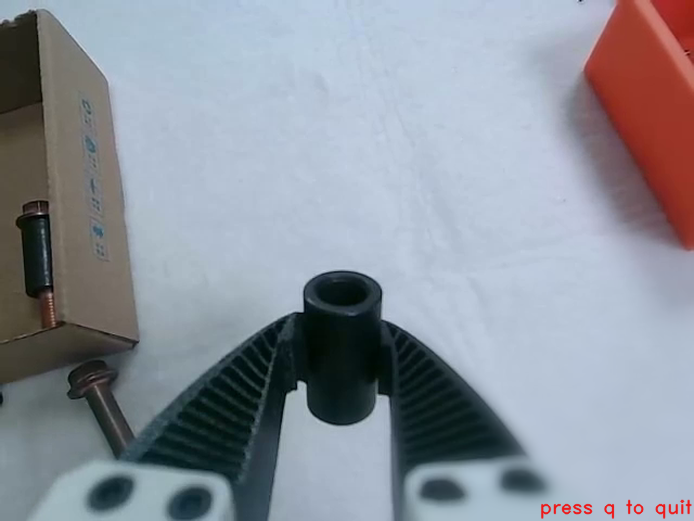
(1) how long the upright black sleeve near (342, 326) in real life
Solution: 0.043 m.
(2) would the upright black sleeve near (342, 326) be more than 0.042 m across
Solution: No.
